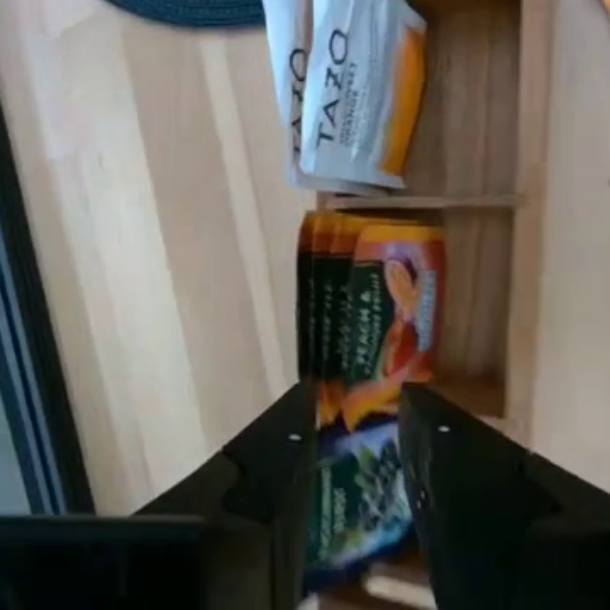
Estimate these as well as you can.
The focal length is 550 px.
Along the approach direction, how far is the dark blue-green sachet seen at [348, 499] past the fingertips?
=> That'd be 7.5 centimeters.
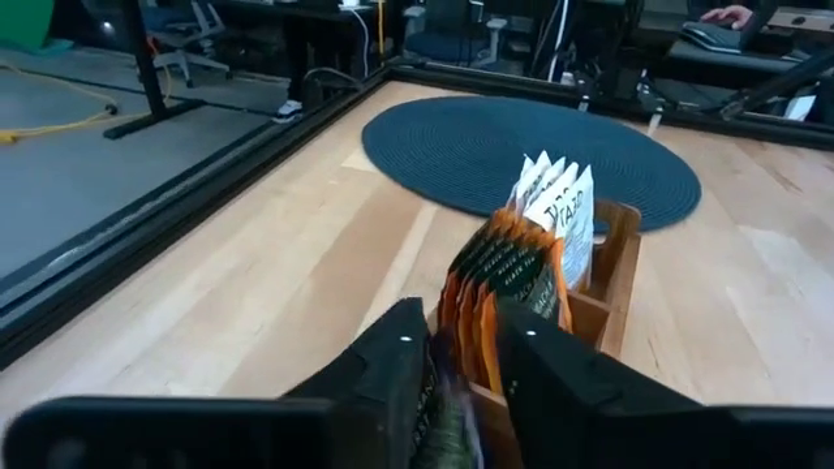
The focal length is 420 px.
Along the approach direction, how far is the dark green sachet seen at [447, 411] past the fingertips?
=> That'd be 1.0 centimeters.
